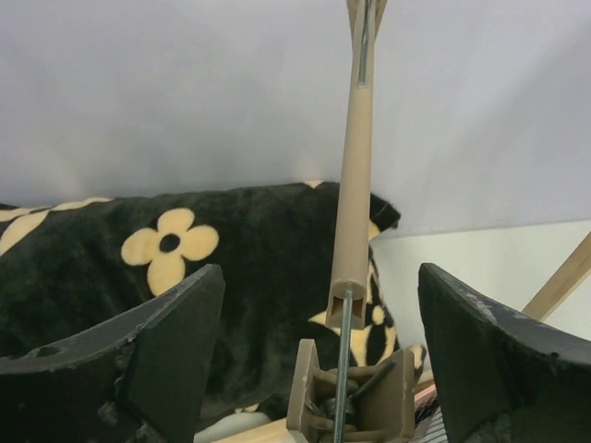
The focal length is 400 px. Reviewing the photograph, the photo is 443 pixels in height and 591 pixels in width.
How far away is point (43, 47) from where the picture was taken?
0.45 metres

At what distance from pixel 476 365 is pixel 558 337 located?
0.02m

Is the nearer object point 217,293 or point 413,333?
point 217,293

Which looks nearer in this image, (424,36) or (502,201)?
(424,36)

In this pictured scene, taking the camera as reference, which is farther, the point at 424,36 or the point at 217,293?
the point at 424,36

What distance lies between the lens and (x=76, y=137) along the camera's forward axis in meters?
0.53

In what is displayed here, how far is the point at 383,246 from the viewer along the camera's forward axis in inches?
28.58

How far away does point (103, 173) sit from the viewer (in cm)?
57.3

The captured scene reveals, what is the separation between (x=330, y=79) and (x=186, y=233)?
260 mm

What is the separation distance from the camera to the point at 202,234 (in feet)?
1.53

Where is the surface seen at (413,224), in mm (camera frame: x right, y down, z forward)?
(220, 6, 731)

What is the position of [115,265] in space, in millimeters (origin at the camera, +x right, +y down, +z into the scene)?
(-189, 46, 436)

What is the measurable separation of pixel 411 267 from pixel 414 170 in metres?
0.18

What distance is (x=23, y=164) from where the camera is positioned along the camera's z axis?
0.55 meters

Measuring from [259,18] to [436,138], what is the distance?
31.0cm

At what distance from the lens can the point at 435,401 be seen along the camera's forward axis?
0.50m

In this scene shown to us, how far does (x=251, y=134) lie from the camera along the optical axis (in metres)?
0.55
